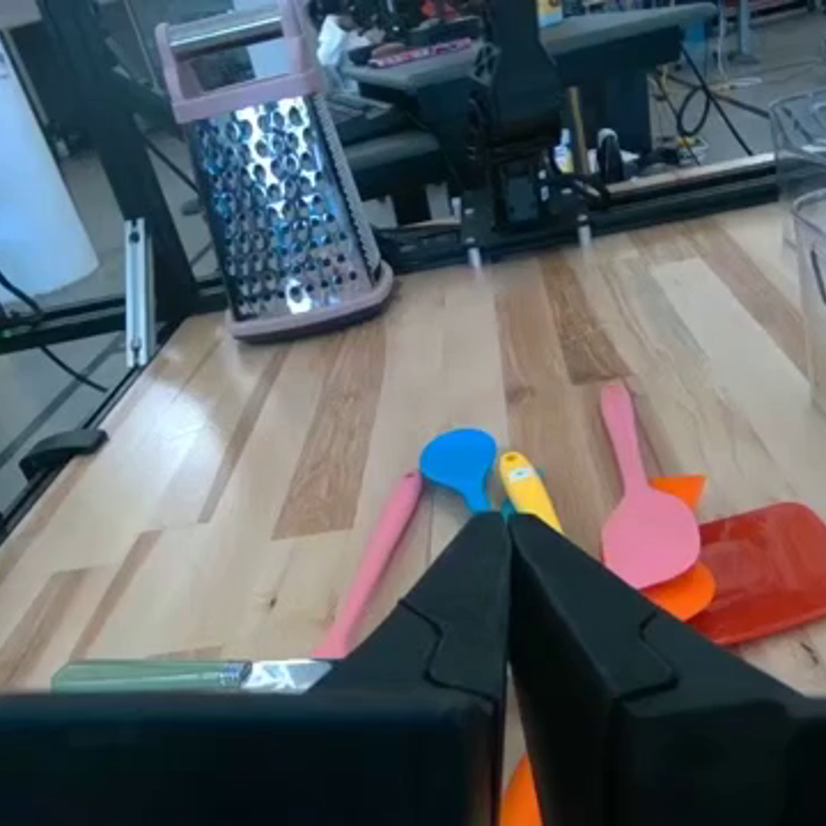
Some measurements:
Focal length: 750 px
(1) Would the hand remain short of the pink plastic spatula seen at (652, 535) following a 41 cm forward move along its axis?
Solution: No.
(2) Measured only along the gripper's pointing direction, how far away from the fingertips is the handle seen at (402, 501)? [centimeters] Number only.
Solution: 26
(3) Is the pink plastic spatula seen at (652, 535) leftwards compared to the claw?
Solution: No.
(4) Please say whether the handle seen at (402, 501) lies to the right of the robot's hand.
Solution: No.
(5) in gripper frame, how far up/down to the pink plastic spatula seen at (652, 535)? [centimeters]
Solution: down by 9
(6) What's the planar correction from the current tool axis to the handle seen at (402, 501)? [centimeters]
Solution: left by 3, then down by 12
